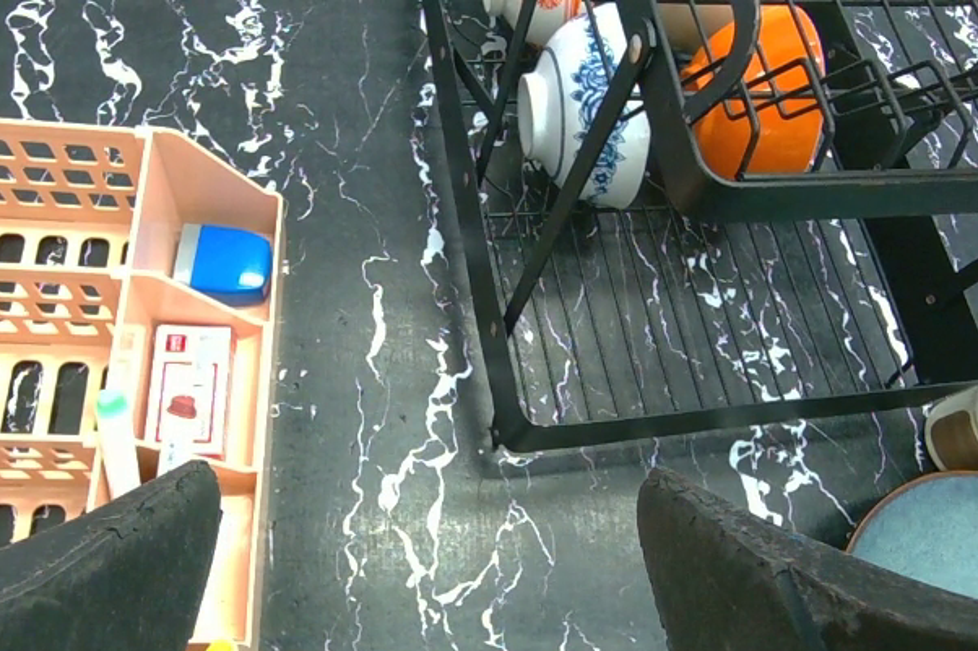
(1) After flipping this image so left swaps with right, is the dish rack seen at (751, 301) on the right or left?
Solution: left
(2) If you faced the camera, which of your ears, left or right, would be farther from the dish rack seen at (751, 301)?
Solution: right
